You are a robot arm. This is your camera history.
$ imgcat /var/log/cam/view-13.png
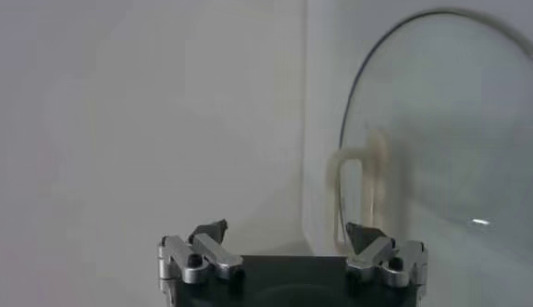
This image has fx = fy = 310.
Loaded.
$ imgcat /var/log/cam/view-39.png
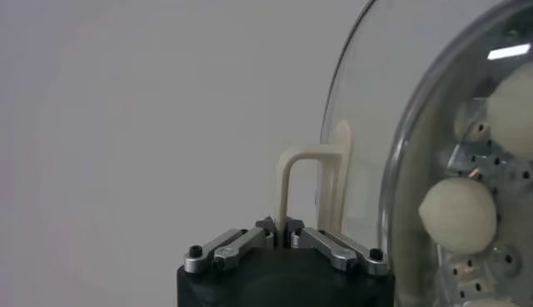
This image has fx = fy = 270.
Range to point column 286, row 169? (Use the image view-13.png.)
Roughly 588 millimeters.
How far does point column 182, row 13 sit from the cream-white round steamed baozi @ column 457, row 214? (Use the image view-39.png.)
514 millimeters or so.
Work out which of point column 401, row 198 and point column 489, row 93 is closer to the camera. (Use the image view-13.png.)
I'd say point column 489, row 93.
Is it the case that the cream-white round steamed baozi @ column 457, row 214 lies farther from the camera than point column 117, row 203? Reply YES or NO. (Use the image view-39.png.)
NO
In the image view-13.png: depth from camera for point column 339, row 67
Maybe 384 millimeters.
